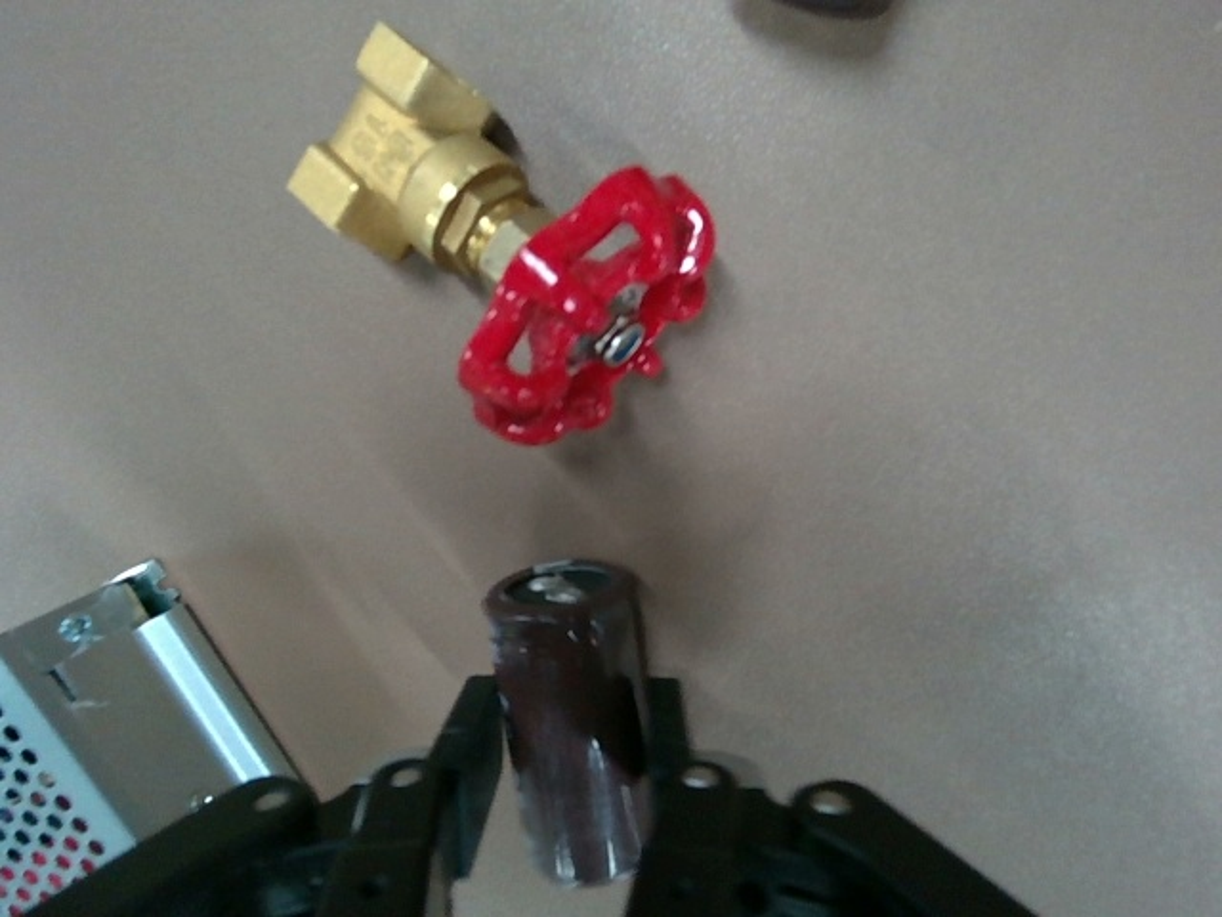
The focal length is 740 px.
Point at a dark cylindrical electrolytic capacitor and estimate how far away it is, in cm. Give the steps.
Location: (566, 639)
Edge pixels: (509, 728), (644, 717)
Size in the image = √((644 − 509)² + (728 − 717)²) = 135 px
Physical size ≈ 2.7 cm
Depth = focal length × physical size / size in the image = 740 × 2.7 / 135 = 14.8 cm
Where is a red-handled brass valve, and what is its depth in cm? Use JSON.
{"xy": [409, 176], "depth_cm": 12.5}
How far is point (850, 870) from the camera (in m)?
0.098
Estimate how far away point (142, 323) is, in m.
0.168
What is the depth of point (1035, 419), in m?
0.141
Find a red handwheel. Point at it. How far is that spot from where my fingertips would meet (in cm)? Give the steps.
Where the fingertips would meet: pixel (570, 746), depth ≈ 16.4 cm
Red handwheel: pixel (587, 316), depth ≈ 10.5 cm
Forward = object depth − fingertip depth = 10.5 − 16.4 = -5.9 cm
Right of the fingertips ≈ 0.6 cm
Down from the fingertips ≈ -8.4 cm
Straight-line distance = √(forward² + right² + down²) = √((-5.9)² + 0.6² + (-8.4)²) = 10.3 cm
